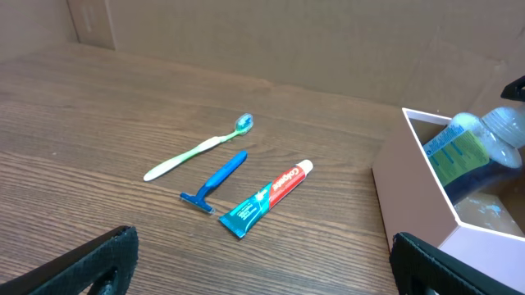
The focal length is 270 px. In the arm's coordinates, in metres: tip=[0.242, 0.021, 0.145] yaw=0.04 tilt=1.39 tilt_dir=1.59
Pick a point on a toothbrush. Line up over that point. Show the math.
Toothbrush: at (244, 121)
Spot straight below the gripper: below the image
Error right in the image: about -0.010 m
Error up in the image: about 0.303 m
Image right, in the arm's axes = (cos(yaw), sin(yaw)) = (cos(0.04), sin(0.04)) = (0.999, 0.040)
Image up, in the arm's axes = (-sin(yaw), cos(yaw)) = (-0.040, 0.999)
Move = error right * image right + error up * image up = -0.010 * (0.999, 0.040) + 0.303 * (-0.040, 0.999) = (-0.022, 0.302) m
New position = tip + move = (0.242, 0.021) + (-0.022, 0.302) = (0.220, 0.323) m
Distance to move = sqrt((-0.022)^2 + 0.302^2) = 0.303 m
Lined up to begin with (within 0.02 m)? 0.303 >= 0.02, so no
